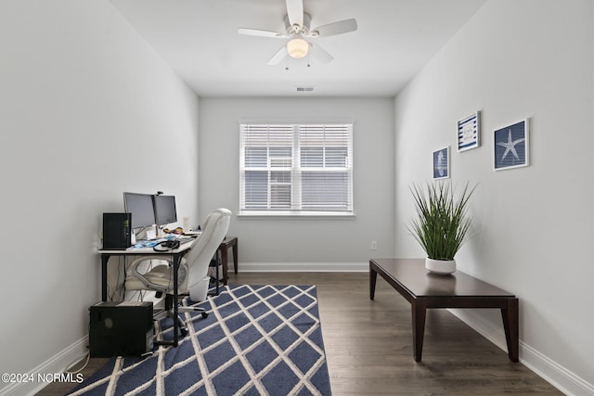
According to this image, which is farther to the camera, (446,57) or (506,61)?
(446,57)

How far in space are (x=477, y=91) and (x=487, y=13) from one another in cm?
60

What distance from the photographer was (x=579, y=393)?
164 cm

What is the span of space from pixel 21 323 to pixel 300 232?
10.9 ft

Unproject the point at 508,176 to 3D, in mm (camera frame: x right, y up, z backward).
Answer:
(1552, 157, -2178)

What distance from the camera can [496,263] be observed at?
7.54 ft

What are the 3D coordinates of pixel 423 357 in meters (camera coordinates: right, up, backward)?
(0.90, -1.13, -2.10)

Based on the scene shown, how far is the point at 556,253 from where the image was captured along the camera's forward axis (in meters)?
1.78

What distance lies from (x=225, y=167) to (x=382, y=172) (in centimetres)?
245

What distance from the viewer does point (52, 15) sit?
1884 mm

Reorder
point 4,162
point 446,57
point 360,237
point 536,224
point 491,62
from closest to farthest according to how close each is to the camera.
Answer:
point 4,162 < point 536,224 < point 491,62 < point 446,57 < point 360,237

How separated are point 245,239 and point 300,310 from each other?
6.21 ft

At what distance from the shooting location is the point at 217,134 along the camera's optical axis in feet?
15.1

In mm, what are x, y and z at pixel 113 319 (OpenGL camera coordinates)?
(-1275, -845, -2061)

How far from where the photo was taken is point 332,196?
464 cm

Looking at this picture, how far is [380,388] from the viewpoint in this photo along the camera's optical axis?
5.77 ft

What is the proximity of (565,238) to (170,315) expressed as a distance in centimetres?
295

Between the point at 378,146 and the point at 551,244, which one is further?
the point at 378,146

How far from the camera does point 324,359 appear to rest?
2047mm

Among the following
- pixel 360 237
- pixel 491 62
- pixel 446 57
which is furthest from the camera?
pixel 360 237

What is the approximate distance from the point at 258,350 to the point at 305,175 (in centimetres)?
290

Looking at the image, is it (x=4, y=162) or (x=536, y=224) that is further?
(x=536, y=224)

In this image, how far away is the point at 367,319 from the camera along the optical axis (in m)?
2.74
